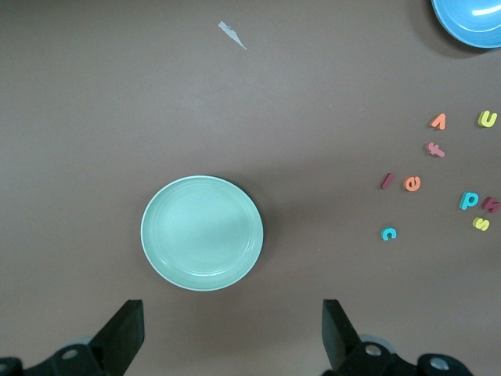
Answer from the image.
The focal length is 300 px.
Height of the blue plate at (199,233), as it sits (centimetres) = 2.0
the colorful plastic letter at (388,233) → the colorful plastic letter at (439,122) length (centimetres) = 20.0
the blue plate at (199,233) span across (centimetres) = 19.8
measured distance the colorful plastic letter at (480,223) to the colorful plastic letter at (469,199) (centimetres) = 4.9
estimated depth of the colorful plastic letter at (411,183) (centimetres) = 51.2
